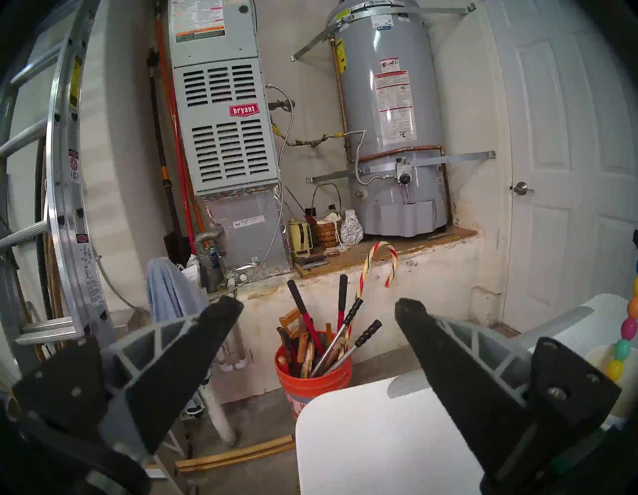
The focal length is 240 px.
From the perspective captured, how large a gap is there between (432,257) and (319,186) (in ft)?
2.861

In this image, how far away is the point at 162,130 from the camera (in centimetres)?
133.0

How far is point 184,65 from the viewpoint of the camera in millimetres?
813

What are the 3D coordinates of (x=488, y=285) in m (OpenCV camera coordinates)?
(1.081, 0.242, 1.428)

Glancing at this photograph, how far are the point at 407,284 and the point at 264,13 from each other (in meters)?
2.064

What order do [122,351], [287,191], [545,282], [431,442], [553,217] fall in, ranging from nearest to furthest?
[122,351] < [431,442] < [553,217] < [545,282] < [287,191]

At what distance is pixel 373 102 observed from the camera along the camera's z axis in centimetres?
126.8

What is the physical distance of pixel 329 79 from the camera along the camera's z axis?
5.494ft

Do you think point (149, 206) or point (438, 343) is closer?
point (438, 343)

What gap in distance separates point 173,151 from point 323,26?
142.0 cm

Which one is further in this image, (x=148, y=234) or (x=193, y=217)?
(x=193, y=217)

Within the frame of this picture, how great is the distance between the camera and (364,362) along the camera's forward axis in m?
1.339

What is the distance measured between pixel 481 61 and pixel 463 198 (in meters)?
0.809

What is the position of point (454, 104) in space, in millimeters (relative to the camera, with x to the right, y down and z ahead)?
(848, -871, 1348)

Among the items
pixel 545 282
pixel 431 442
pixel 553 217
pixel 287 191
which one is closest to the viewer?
pixel 431 442

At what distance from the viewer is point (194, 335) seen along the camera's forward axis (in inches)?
3.31

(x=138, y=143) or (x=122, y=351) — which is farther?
(x=138, y=143)

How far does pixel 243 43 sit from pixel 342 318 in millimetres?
1176

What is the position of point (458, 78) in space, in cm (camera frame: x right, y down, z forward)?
(84.3, -100.4, 125.9)

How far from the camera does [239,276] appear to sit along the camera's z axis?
1226 mm

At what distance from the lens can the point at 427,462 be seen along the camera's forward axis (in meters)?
0.193

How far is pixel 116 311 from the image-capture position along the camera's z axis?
0.899 metres

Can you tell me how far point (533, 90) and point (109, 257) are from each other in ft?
6.662
